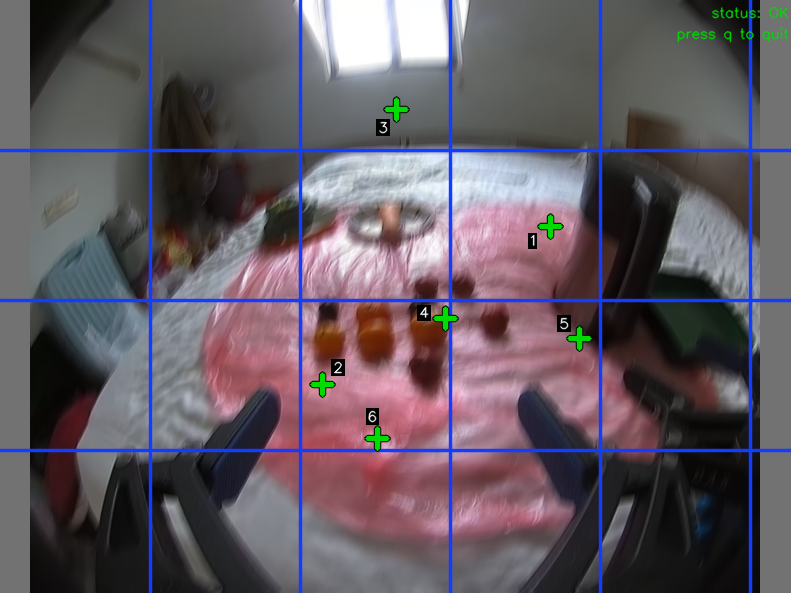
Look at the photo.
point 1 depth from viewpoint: 53 centimetres
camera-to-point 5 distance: 31 centimetres
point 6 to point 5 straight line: 28 centimetres
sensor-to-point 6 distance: 21 centimetres
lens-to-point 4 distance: 32 centimetres
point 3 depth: 165 centimetres
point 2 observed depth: 27 centimetres
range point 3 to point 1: 171 centimetres
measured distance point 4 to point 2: 16 centimetres
